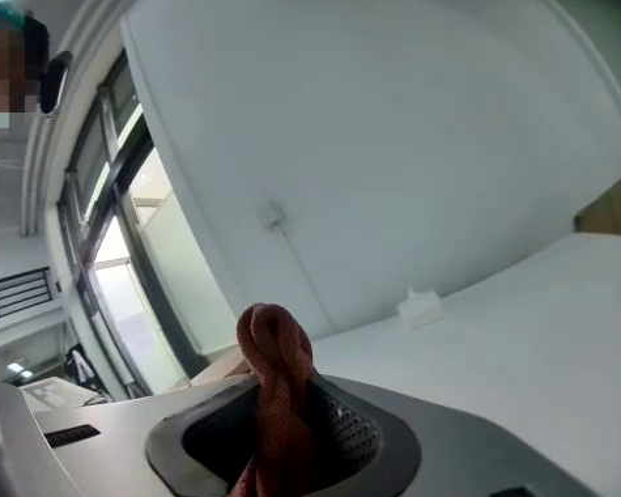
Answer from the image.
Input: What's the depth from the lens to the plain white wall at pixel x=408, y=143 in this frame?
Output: About 57.9 centimetres.
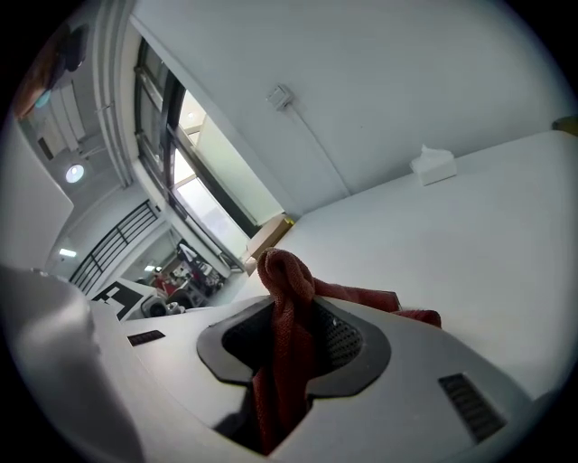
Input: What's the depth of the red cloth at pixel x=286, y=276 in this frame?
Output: About 10.1 centimetres.
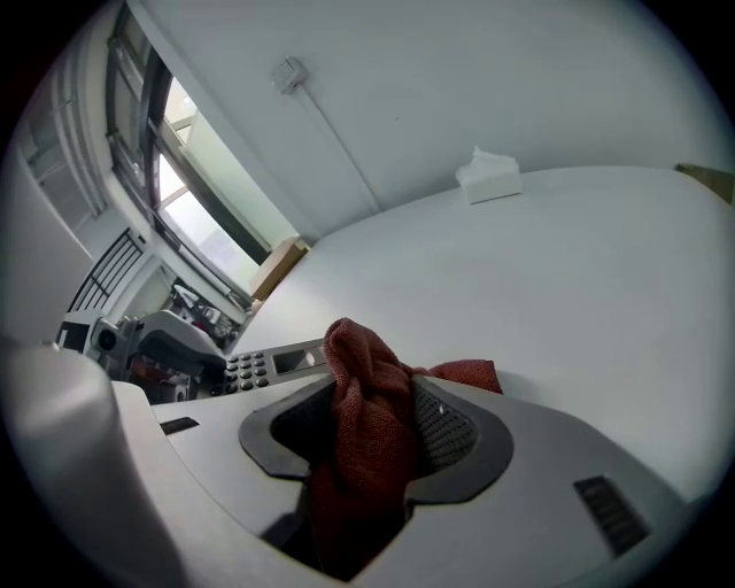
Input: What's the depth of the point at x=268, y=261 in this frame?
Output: About 67.4 centimetres.
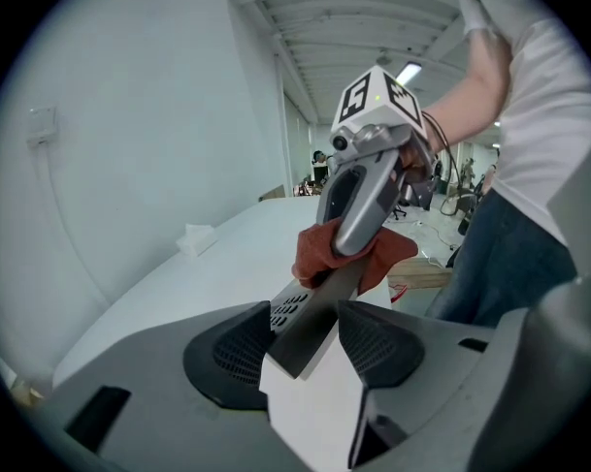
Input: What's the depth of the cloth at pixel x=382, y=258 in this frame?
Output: About 13.2 centimetres.
